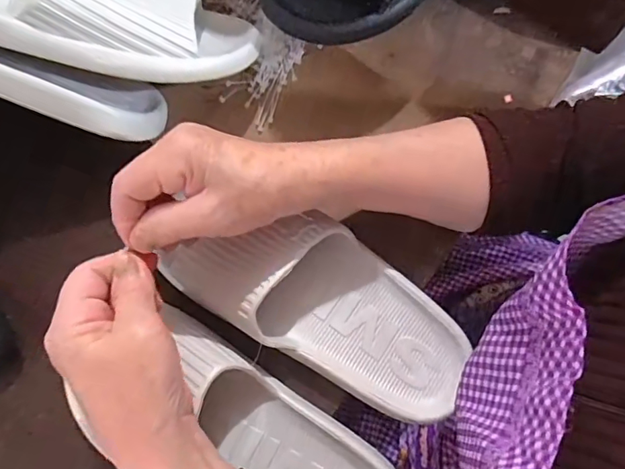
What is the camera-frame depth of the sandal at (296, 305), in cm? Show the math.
Edges: (165, 249), (452, 413)
Real size across the view: about 23.0 cm
Size in the image = sqrt((452 - 165)^2 + (413 - 249)^2) = 331 px
Focal length: about 490 px
Distance from the camera = focal length * real size / size in the image = 490 * 23.0 / 331 = 34.0 cm
